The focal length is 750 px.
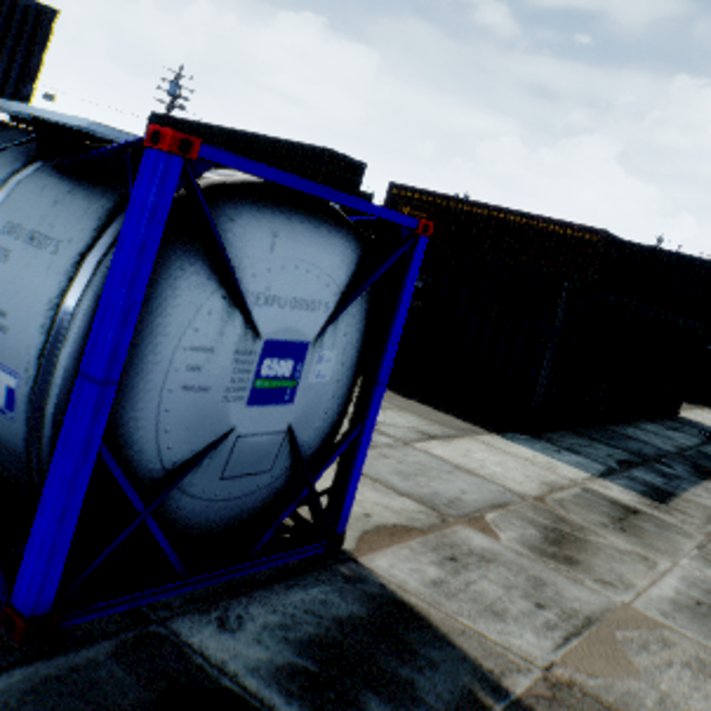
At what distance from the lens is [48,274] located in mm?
5085

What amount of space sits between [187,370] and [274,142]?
29.6 meters

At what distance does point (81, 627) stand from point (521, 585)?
12.9 ft

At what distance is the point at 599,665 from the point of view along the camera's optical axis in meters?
6.18

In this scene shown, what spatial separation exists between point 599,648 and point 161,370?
4212 mm

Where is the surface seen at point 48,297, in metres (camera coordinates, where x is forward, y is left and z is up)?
(5.01, 1.89, 0.41)

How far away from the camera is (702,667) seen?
657cm

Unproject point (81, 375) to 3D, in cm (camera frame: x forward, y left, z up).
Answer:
(472, 157, -7)

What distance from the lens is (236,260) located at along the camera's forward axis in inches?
207

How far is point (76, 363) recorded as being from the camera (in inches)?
190

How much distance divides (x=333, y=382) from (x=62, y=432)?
7.38 ft

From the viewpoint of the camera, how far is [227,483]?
5.84m

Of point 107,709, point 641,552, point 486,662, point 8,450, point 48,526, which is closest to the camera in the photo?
point 107,709

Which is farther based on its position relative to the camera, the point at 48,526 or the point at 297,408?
the point at 297,408

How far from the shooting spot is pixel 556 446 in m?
14.0

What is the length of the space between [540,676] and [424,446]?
581 cm

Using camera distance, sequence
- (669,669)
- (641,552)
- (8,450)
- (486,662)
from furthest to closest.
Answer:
(641,552) > (669,669) > (486,662) > (8,450)

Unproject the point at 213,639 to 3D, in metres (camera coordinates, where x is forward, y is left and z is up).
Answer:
(5.31, 0.86, -1.74)

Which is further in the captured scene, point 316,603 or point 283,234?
point 316,603

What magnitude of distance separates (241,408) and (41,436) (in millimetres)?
1254

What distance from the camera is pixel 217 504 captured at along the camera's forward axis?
5914 mm

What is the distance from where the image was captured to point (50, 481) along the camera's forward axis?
4.81m

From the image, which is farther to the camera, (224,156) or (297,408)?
(297,408)
